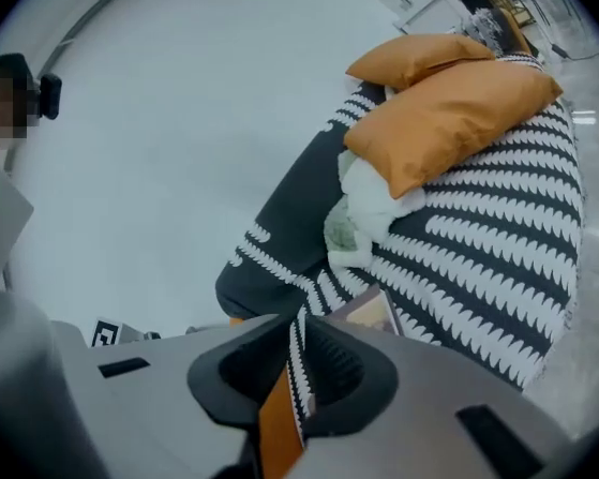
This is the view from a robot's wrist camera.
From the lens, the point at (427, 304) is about 218 mm away.
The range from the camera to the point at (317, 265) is 565 mm.
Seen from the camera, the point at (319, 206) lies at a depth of 547 mm.
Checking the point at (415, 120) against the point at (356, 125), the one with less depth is the point at (415, 120).
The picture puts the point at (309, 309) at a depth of 515 mm.
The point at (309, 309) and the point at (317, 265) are 152 mm apart.
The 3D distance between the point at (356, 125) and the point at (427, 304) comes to 503 mm.
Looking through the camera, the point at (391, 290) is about 290 mm away.
